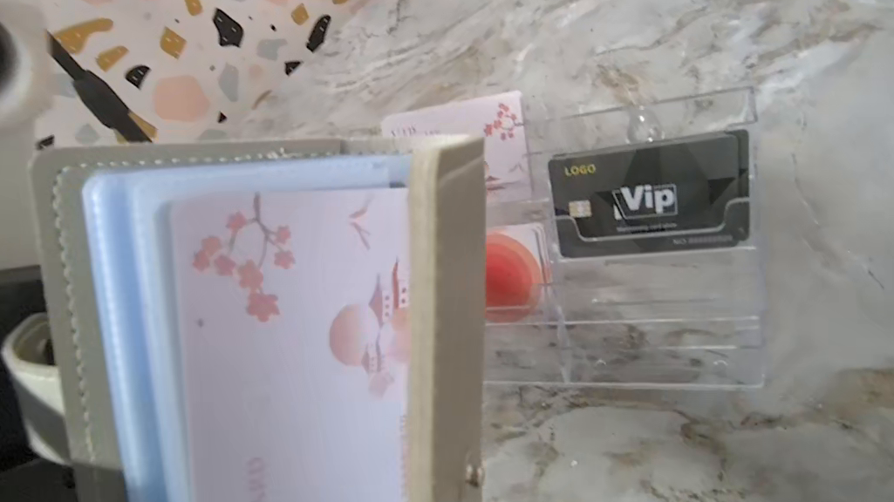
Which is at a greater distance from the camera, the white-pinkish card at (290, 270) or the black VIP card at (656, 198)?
The black VIP card is farther.
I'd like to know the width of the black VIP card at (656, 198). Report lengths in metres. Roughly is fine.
Looks like 0.05 metres.
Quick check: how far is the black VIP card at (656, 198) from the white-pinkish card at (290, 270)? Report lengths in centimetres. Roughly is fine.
Best guess: 24 centimetres.
